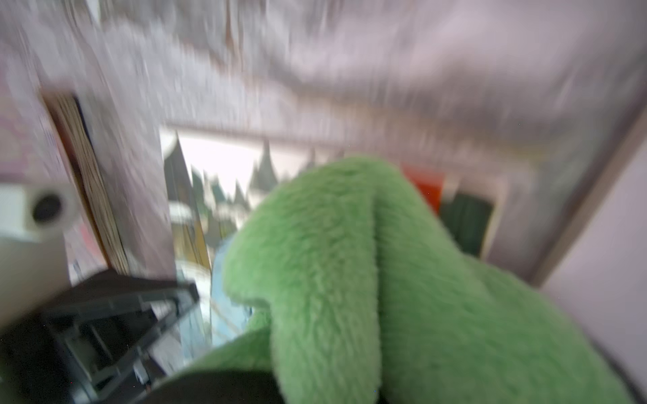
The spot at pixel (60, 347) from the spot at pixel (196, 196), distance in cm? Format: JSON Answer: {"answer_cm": 13.1}
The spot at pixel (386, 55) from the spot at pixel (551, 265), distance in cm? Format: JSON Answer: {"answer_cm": 7.2}
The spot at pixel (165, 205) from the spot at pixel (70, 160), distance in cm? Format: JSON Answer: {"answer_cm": 16.1}
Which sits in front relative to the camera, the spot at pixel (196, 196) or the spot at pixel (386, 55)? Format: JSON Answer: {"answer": "spot at pixel (386, 55)"}
